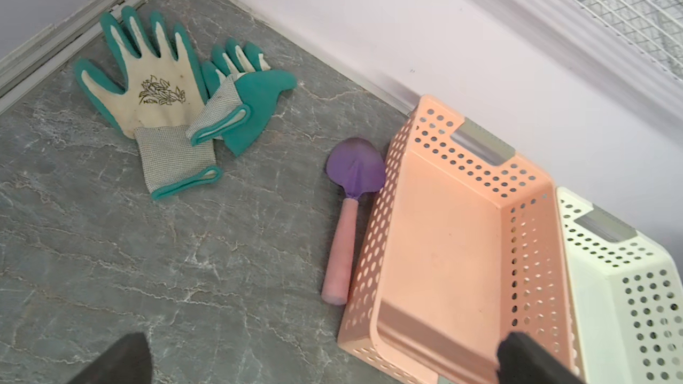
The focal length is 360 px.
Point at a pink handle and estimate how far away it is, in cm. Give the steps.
Location: (342, 250)
Edges: (332, 303), (353, 198)
Apparent size = √((353 − 332)² + (303 − 198)²) = 107 px
Physical size ≈ 10.4 cm
Distance = focal length × physical size / apparent size = 360 × 10.4 / 107 = 35.0 cm
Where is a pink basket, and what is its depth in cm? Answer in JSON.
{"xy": [459, 274], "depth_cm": 43.7}
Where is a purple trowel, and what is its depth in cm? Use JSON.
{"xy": [356, 170], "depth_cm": 42.7}
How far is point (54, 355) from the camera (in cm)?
26.3
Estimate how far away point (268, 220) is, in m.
0.378
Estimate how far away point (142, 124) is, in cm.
35.7
